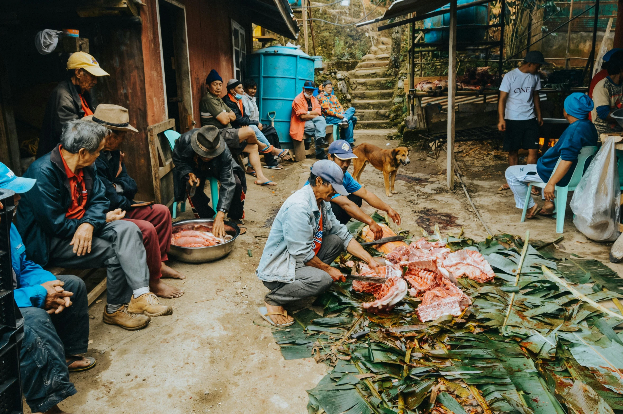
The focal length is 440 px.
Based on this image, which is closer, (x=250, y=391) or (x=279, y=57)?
(x=250, y=391)

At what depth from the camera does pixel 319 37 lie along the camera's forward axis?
18719 mm

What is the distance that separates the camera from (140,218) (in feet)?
13.5

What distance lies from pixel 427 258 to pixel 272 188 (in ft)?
14.1

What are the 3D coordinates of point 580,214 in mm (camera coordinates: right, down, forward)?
(3186, 94, 5191)

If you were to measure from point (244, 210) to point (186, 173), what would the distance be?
1462 millimetres

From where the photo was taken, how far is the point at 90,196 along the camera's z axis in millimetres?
3520

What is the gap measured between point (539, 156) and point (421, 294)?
237 inches

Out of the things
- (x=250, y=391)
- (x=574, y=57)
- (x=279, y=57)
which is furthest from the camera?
(x=574, y=57)

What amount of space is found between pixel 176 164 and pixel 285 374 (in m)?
2.92

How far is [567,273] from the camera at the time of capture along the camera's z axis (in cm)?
410

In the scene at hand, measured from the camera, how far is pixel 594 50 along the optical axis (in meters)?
7.99

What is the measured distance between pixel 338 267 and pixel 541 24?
11.4 metres

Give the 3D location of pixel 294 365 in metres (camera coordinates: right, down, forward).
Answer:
(-0.12, 1.11, 3.06)

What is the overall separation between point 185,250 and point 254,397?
6.81 feet

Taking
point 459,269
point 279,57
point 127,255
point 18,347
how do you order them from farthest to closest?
point 279,57 > point 459,269 > point 127,255 > point 18,347

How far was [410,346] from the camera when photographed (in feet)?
10.2

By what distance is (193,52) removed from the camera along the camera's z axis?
6.91 m

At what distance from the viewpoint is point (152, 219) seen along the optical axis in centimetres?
413

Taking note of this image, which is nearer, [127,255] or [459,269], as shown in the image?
[127,255]

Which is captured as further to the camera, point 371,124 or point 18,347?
point 371,124

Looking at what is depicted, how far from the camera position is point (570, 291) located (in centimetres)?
367

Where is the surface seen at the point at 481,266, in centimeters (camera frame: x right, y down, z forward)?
(158, 55, 408)
